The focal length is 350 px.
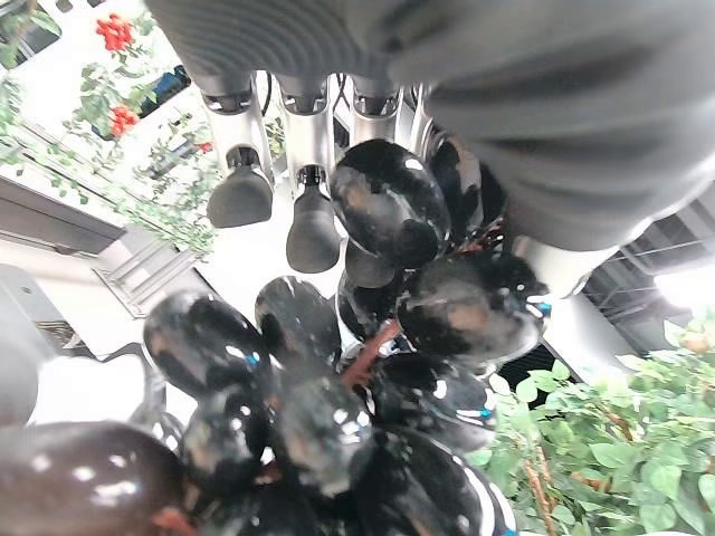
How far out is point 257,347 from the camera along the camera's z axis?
0.083 metres

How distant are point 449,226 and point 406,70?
32 millimetres

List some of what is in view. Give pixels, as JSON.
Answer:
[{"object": "grapes", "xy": [391, 290]}]

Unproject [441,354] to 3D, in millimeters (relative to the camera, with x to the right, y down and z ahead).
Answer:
(18, 16, 84)

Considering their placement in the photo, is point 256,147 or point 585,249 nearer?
point 585,249

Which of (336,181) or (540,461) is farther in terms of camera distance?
(540,461)

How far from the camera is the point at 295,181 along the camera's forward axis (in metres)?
0.133

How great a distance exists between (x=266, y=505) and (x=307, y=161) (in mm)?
109

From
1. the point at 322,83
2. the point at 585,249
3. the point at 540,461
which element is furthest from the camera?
the point at 540,461

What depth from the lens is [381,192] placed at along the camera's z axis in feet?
0.233

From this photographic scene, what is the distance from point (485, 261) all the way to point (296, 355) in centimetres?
4.8

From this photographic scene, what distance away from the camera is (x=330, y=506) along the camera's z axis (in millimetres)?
68

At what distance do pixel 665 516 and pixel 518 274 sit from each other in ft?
1.982

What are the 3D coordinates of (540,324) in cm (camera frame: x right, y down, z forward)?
(4.0, 0.8, 8.0)

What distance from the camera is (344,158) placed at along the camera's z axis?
0.258 ft

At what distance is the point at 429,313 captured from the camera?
0.247 feet

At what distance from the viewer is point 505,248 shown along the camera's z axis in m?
0.072

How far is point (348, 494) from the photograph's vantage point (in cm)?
6.8
